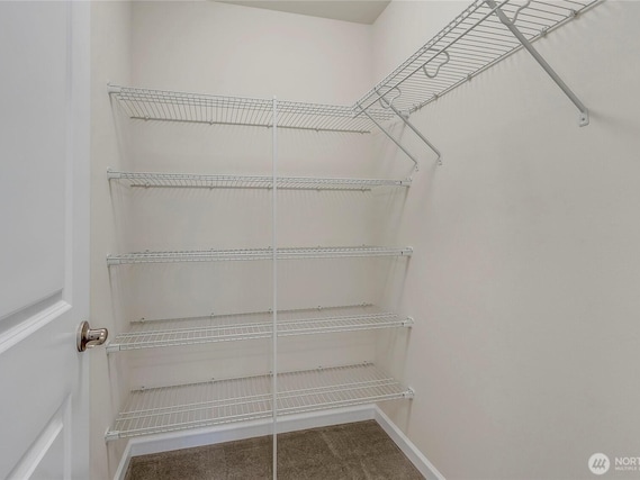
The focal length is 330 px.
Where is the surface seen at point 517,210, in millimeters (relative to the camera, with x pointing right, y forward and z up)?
(671, 1087, 99)

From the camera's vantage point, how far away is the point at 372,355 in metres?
2.19

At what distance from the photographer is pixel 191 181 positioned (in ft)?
6.11

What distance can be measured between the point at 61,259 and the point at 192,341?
3.49 feet

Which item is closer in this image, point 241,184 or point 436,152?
point 436,152

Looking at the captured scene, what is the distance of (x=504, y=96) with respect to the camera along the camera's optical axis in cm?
113

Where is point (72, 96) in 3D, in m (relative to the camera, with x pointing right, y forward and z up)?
(-0.47, 0.65, 0.28)

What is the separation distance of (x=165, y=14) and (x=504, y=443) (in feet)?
8.41

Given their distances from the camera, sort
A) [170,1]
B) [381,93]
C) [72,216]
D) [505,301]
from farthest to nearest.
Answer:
[170,1] > [381,93] > [505,301] > [72,216]

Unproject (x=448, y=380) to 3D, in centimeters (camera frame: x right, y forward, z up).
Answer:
(57, 143, -62)

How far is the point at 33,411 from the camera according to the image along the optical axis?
49cm

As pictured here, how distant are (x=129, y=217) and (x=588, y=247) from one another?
197 cm

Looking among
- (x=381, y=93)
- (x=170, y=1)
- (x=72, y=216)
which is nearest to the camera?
(x=72, y=216)

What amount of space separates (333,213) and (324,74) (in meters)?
0.88

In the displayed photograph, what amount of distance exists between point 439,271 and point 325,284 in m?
0.80

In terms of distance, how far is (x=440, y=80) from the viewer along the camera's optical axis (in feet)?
4.63

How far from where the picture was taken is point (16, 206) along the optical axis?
457 millimetres

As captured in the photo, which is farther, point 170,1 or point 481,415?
point 170,1

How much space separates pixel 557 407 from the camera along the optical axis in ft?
3.13

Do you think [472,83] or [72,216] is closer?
[72,216]

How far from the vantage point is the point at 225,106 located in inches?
71.9

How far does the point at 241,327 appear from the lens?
1802 millimetres

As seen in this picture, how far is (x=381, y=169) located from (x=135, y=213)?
144 centimetres
